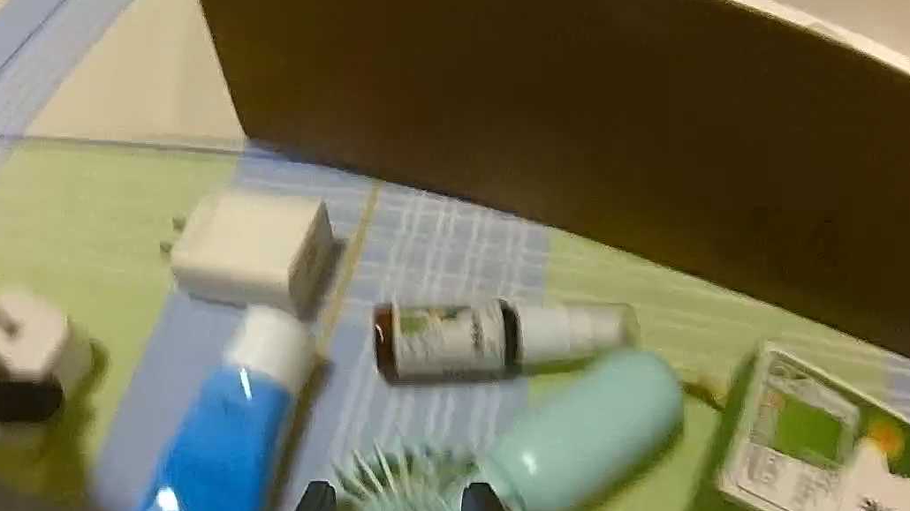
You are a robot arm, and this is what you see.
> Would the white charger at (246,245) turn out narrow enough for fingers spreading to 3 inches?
yep
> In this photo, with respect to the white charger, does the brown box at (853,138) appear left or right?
right
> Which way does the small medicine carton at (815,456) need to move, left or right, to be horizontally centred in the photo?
left
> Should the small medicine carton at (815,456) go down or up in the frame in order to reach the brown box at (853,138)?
up
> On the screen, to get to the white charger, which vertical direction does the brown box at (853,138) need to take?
down
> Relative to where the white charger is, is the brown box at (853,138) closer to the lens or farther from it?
closer
